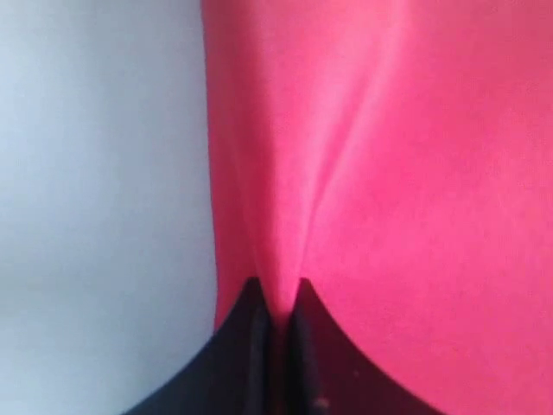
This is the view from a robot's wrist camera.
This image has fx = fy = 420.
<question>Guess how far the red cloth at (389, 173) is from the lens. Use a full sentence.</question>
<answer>The depth of the red cloth at (389, 173) is 143 mm.</answer>
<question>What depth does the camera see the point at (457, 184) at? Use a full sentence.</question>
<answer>The estimated depth of the point at (457, 184) from the camera is 149 mm.</answer>
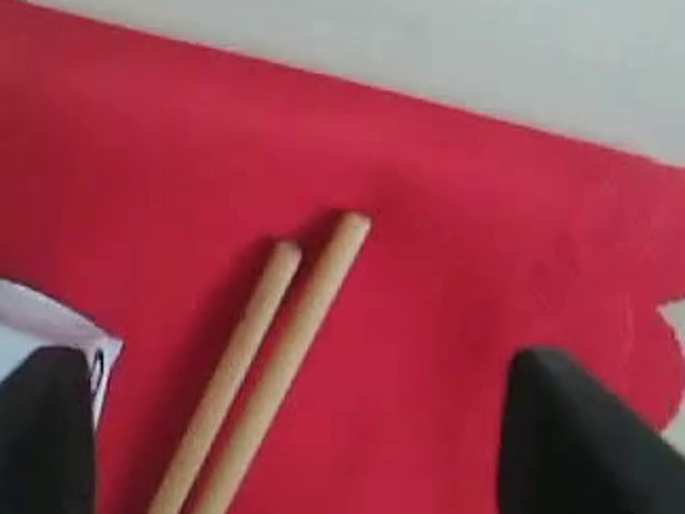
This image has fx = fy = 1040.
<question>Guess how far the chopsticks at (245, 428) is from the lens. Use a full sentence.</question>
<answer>The depth of the chopsticks at (245, 428) is 242 mm.</answer>
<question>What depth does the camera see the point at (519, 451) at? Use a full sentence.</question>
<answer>The estimated depth of the point at (519, 451) from the camera is 115 mm.</answer>
